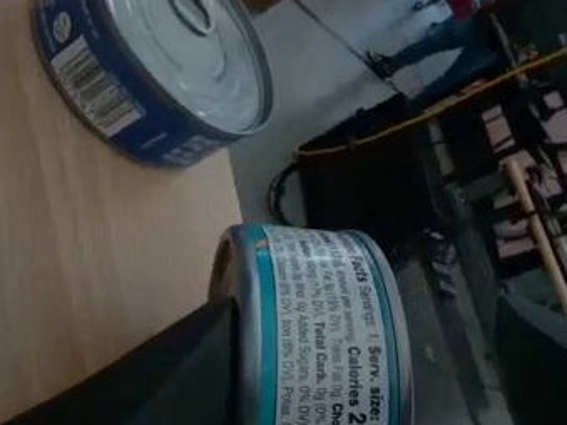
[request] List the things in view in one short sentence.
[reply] In view are two metal cans, a light wooden surface, dark gripper fingers, an orange cable and a cluttered background.
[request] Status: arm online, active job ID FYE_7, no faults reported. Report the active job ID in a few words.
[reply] FYE_7
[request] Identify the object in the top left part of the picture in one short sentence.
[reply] It is a short metal can with a dark blue label and a pull tab on its lid.
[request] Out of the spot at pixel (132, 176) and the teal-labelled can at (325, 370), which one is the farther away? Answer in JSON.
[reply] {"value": "spot at pixel (132, 176)"}
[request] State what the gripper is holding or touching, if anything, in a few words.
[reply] A teal and white labelled can
